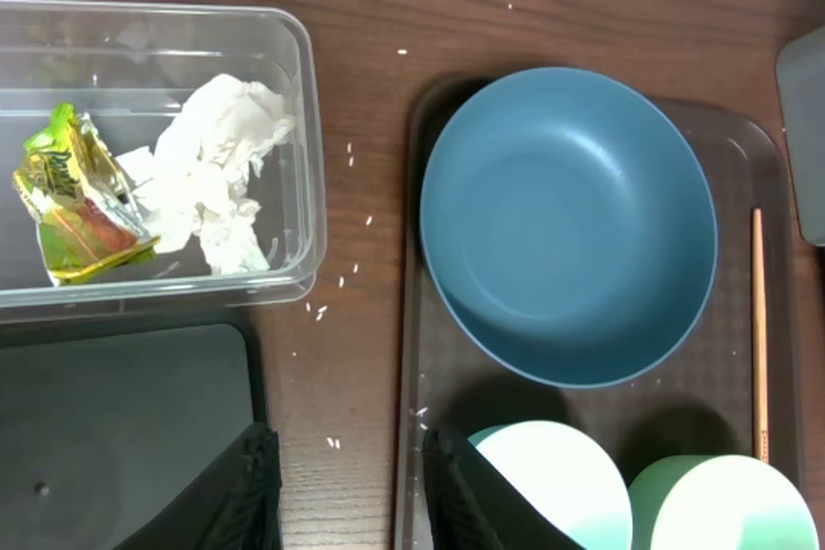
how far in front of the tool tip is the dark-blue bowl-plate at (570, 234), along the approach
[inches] 10.2in
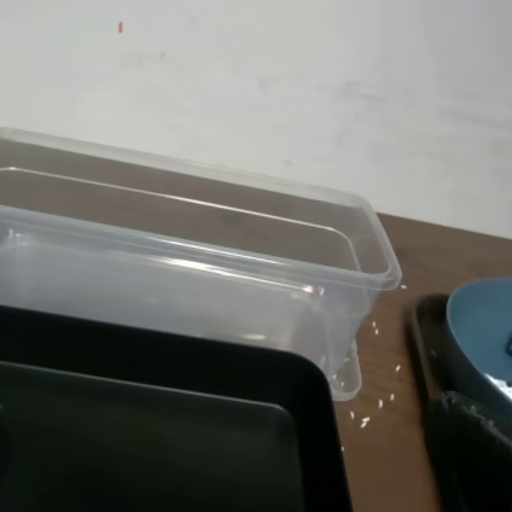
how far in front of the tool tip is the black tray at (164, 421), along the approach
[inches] 5.5in
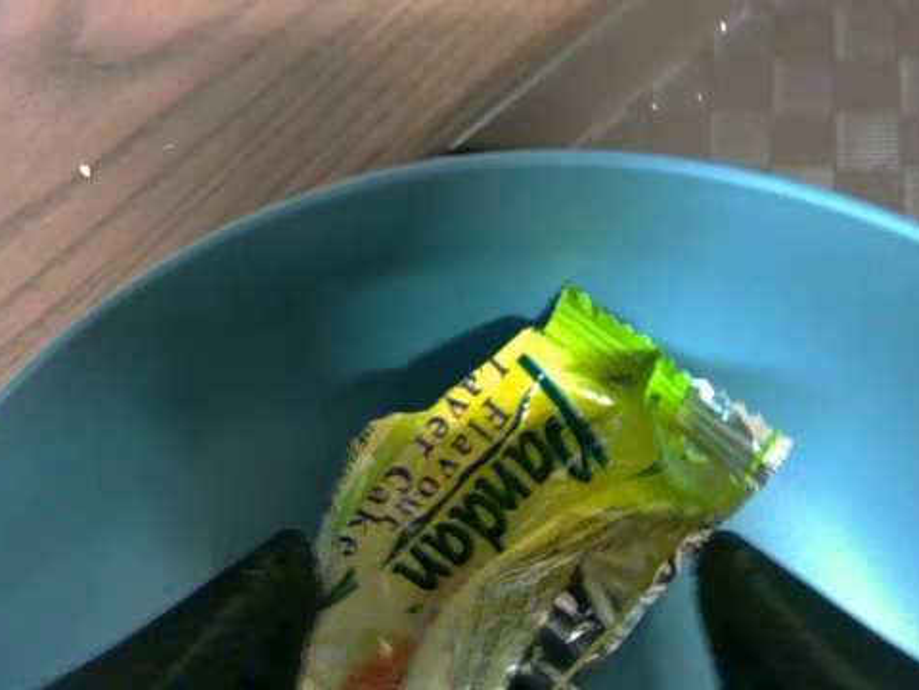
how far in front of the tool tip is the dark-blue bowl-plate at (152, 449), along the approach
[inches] 0.6in
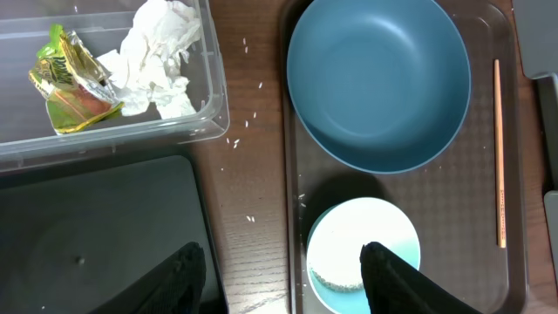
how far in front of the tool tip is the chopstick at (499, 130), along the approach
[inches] 10.6in
